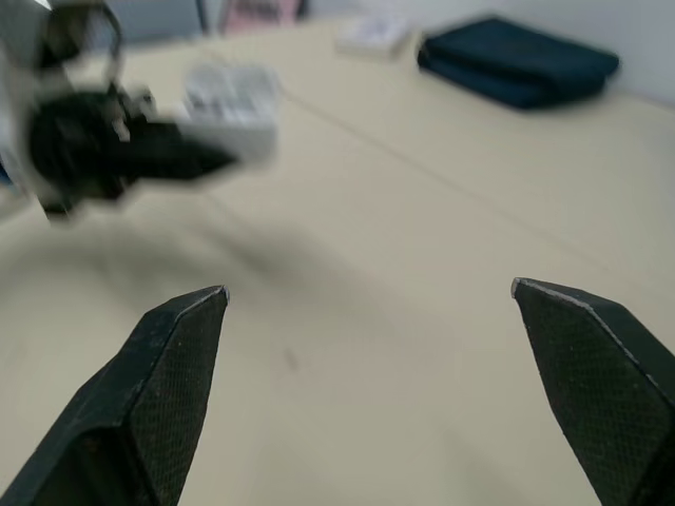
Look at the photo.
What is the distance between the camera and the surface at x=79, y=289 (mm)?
279 mm
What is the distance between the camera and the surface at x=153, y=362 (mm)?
64 mm
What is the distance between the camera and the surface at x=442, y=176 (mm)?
394 mm
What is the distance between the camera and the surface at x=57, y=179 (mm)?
232 mm
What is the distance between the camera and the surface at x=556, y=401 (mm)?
83 mm
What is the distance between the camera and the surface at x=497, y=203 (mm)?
360 mm
